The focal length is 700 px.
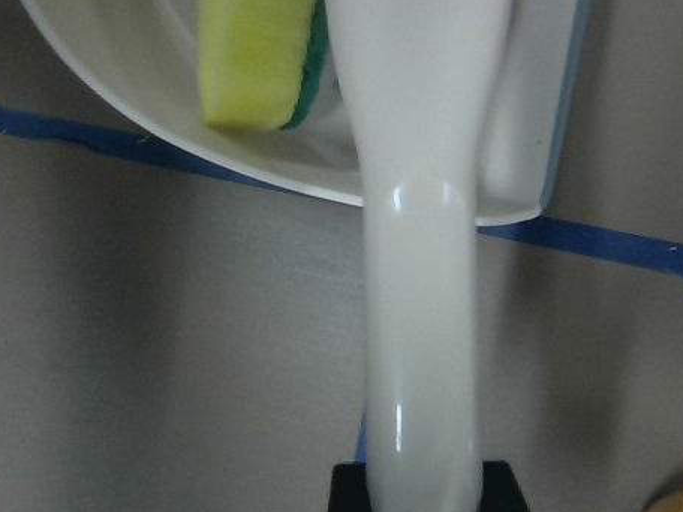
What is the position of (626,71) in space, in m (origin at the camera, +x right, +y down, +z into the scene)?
(0.089, -0.058, 0.213)

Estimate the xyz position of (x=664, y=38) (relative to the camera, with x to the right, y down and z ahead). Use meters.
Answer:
(0.099, -0.067, 0.209)

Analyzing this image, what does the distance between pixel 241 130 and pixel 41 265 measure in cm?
11.8

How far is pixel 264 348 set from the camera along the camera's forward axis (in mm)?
256

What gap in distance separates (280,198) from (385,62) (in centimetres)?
11.7

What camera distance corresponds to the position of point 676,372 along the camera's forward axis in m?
0.225

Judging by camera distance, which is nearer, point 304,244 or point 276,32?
point 276,32

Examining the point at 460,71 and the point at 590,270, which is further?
the point at 590,270

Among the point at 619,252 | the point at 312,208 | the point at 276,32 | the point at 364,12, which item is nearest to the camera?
the point at 364,12

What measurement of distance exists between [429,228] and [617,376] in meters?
0.129

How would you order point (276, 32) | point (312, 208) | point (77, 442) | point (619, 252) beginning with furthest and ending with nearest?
point (77, 442) > point (312, 208) > point (619, 252) > point (276, 32)

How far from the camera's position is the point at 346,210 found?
24.1 centimetres

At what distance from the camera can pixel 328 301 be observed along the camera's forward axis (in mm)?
248

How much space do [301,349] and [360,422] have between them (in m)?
0.034

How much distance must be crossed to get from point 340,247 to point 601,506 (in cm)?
12.8

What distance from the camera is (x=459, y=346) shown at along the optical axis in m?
0.136

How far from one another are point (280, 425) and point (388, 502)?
0.129m

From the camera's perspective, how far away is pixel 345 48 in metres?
0.138

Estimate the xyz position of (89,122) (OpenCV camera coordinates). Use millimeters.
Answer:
(-92, -49, 258)

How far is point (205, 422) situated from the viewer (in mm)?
266

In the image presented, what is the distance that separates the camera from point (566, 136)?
220 millimetres

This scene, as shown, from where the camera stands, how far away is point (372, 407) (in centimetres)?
13.9

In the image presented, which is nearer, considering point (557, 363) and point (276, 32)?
point (276, 32)
